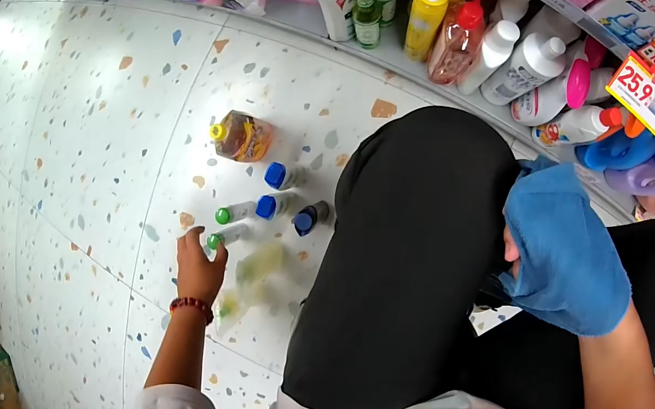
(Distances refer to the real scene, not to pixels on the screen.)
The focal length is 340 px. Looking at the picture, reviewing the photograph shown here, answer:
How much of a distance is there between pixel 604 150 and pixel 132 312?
128.8 centimetres

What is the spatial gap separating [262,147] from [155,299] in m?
0.535

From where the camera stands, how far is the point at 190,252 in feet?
1.706

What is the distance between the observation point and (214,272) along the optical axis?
0.514 metres

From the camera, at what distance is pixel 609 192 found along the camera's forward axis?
57.0 centimetres

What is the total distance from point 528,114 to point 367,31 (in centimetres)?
33.4

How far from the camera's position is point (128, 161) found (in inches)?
32.64

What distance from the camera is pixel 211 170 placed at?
0.801m

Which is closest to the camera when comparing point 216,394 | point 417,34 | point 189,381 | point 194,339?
point 189,381

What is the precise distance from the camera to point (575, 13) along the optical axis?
9.49 inches

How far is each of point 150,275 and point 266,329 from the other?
37.3 centimetres

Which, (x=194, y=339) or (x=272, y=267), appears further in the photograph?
(x=272, y=267)

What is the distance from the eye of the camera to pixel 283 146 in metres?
0.769

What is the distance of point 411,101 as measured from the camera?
2.360 feet

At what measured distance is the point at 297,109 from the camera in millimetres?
760

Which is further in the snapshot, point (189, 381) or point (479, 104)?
point (479, 104)

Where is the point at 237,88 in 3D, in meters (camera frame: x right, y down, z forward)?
(-0.226, -0.287, 0.777)

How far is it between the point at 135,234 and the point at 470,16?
931 millimetres

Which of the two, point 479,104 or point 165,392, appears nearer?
point 165,392

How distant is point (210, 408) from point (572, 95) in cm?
65.1

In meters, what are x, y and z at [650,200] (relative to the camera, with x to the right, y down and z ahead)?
(0.708, -0.031, 0.490)

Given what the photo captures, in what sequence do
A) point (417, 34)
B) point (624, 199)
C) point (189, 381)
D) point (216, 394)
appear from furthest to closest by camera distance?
point (216, 394)
point (624, 199)
point (417, 34)
point (189, 381)

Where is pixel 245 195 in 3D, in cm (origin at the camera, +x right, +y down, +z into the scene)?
(-19.5, -2.4, 79.1)
